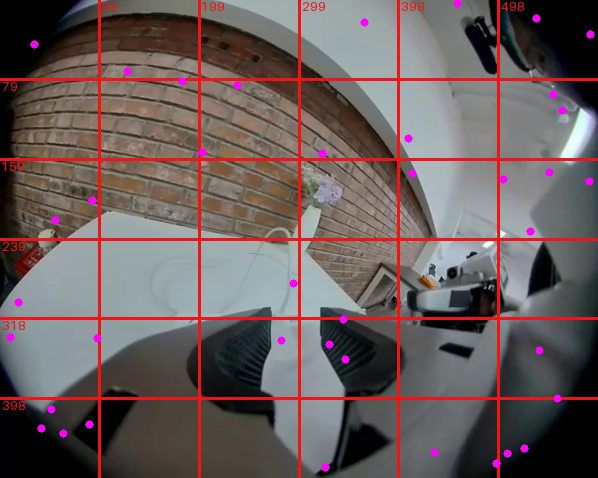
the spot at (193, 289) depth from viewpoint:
231 mm.
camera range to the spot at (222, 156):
381 mm.
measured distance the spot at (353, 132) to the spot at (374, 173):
275 mm.
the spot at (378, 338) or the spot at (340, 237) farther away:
The spot at (340, 237).
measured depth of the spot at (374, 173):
709 mm.
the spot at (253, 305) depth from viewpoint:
271 mm.
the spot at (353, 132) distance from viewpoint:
540 mm.
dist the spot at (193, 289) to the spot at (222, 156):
395 mm.
